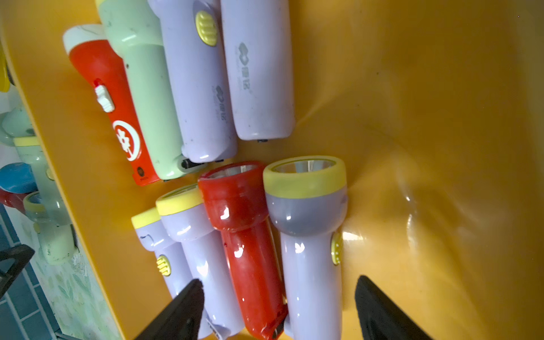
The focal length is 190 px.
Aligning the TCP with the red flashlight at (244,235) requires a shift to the left.
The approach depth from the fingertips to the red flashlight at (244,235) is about 1.1 inches.
